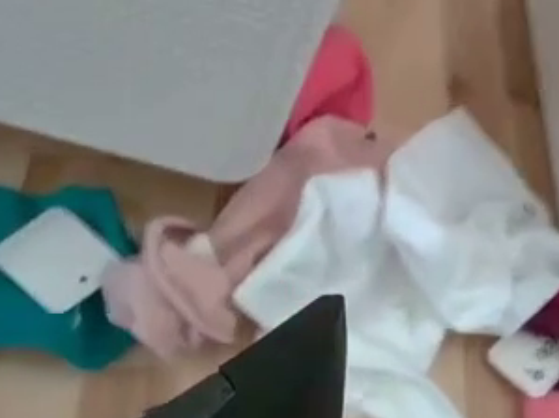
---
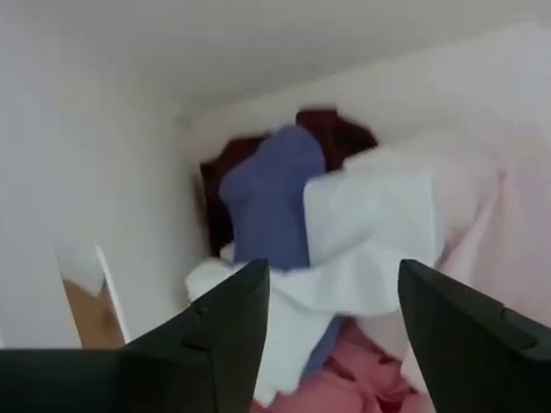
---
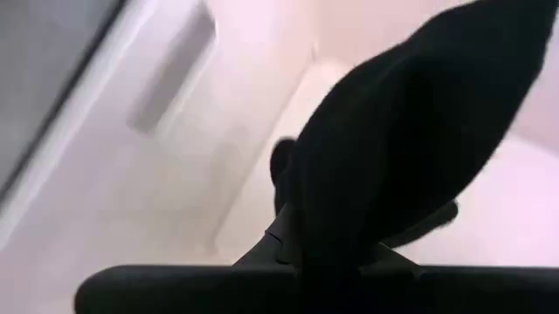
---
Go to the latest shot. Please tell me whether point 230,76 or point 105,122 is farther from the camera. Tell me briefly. Probably point 230,76.
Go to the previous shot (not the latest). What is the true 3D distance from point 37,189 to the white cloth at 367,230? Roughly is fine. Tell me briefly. Close to 15 centimeters.
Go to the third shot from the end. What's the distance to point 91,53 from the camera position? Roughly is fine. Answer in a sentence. Its depth is about 22 centimeters.
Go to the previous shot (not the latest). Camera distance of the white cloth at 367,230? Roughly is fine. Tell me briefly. Roughly 21 centimeters from the viewpoint.
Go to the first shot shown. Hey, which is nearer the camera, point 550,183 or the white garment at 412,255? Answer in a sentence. It's the white garment at 412,255.
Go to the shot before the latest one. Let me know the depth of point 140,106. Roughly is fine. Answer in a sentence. That's 24 centimeters.
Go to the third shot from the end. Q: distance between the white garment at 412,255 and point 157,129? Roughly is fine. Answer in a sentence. The distance is about 12 centimeters.
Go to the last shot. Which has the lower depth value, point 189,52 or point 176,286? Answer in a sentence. The nearer one is point 176,286.
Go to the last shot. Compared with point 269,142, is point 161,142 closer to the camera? Yes
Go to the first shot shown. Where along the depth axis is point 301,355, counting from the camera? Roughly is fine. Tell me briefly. About 8 centimeters.
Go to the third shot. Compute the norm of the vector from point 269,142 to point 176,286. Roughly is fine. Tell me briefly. Around 29 centimeters.
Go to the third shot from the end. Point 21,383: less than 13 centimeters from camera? No
